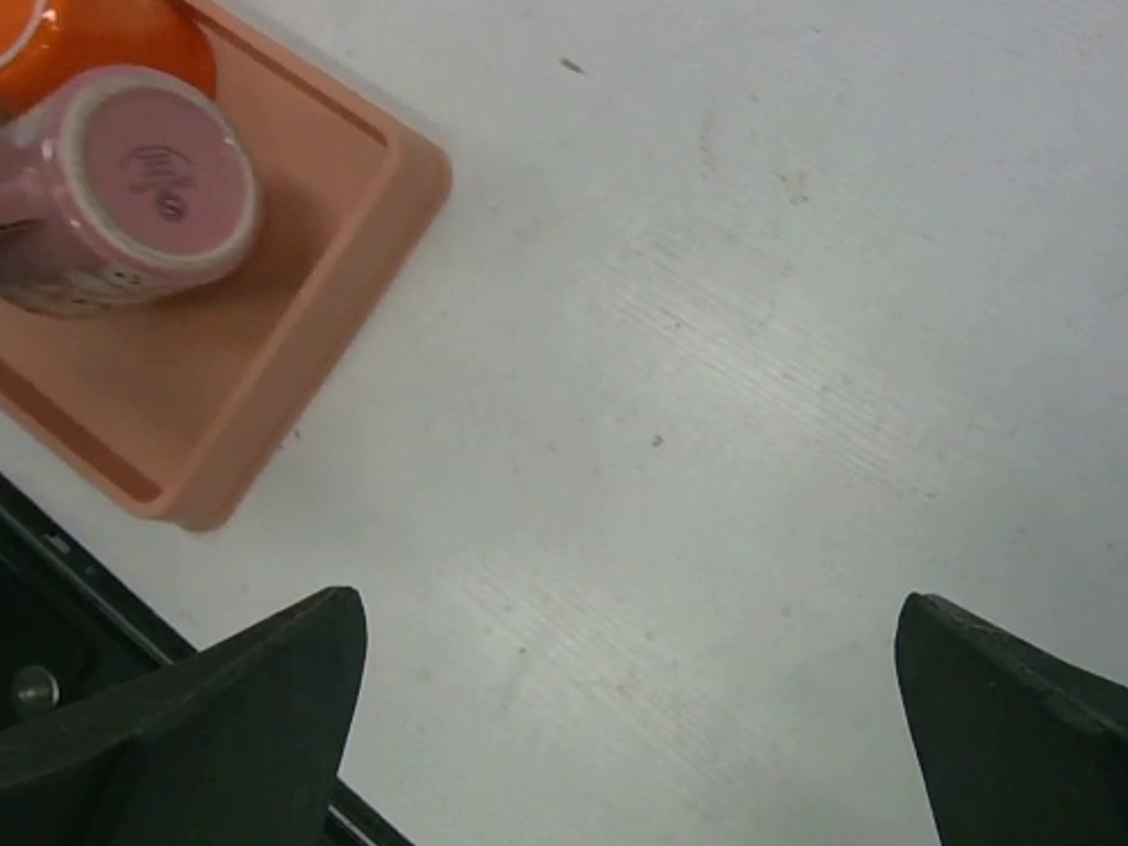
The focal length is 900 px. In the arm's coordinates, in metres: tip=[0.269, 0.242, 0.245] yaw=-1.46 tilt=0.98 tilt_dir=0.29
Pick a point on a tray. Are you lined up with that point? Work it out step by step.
Tray: pixel (169, 399)
Where the gripper would land if it went straight down: (786, 593)
Error right in the image ≈ -0.309 m
Error up in the image ≈ 0.096 m
Image right, in the arm's axes = (cos(yaw), sin(yaw)) = (cos(-1.46), sin(-1.46)) = (0.111, -0.994)
Image up, in the arm's axes = (-sin(yaw), cos(yaw)) = (0.994, 0.111)
Move = error right * image right + error up * image up = -0.309 * (0.111, -0.994) + 0.096 * (0.994, 0.111) = (0.061, 0.318) m
New position = tip + move = (0.269, 0.242) + (0.061, 0.318) = (0.330, 0.560) m
Distance to move = sqrt(0.061^2 + 0.318^2) = 0.324 m
Lined up (within 0.02 m)? 0.324 >= 0.02, so no
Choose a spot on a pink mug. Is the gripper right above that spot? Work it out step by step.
Pink mug: pixel (114, 196)
Where the gripper would land if it went straight down: (786, 593)
Error right in the image ≈ -0.238 m
Error up in the image ≈ 0.149 m
Image right, in the arm's axes = (cos(yaw), sin(yaw)) = (cos(-1.46), sin(-1.46)) = (0.111, -0.994)
Image up, in the arm's axes = (-sin(yaw), cos(yaw)) = (0.994, 0.111)
Move = error right * image right + error up * image up = -0.238 * (0.111, -0.994) + 0.149 * (0.994, 0.111) = (0.122, 0.253) m
New position = tip + move = (0.269, 0.242) + (0.122, 0.253) = (0.391, 0.495) m
Distance to move = sqrt(0.122^2 + 0.253^2) = 0.281 m
Lined up (within 0.02 m)? 0.281 >= 0.02, so no
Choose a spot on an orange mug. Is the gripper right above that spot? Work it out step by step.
Orange mug: pixel (19, 26)
Where the gripper would land if it went straight down: (786, 593)
Error right in the image ≈ -0.310 m
Error up in the image ≈ 0.239 m
Image right, in the arm's axes = (cos(yaw), sin(yaw)) = (cos(-1.46), sin(-1.46)) = (0.111, -0.994)
Image up, in the arm's axes = (-sin(yaw), cos(yaw)) = (0.994, 0.111)
Move = error right * image right + error up * image up = -0.310 * (0.111, -0.994) + 0.239 * (0.994, 0.111) = (0.203, 0.335) m
New position = tip + move = (0.269, 0.242) + (0.203, 0.335) = (0.472, 0.577) m
Distance to move = sqrt(0.203^2 + 0.335^2) = 0.392 m
Lined up (within 0.02 m)? 0.392 >= 0.02, so no
